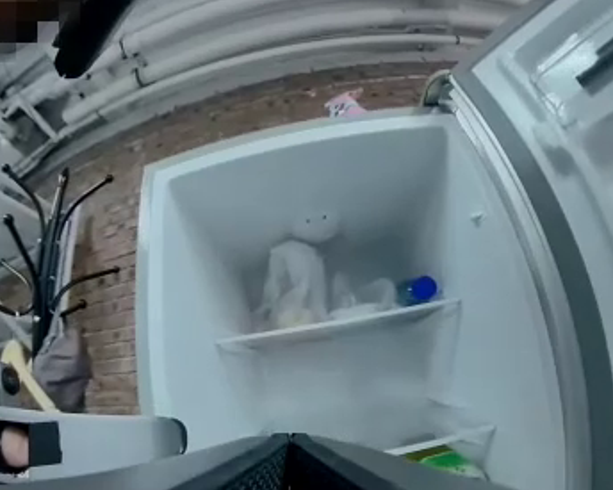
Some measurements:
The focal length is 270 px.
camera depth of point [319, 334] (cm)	53.3
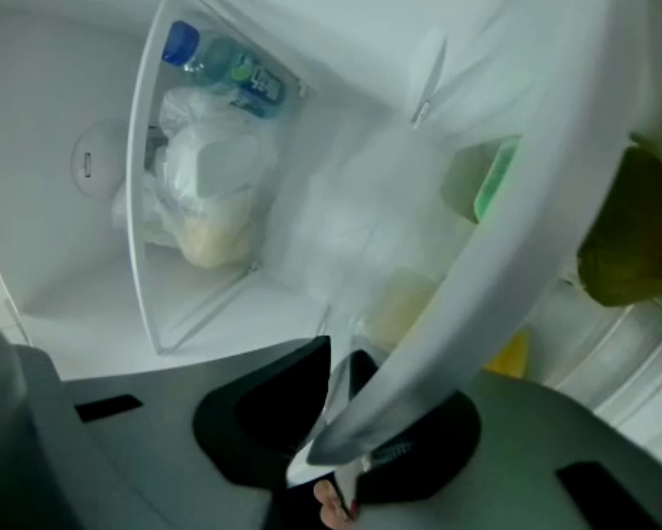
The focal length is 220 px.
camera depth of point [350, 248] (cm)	42.4
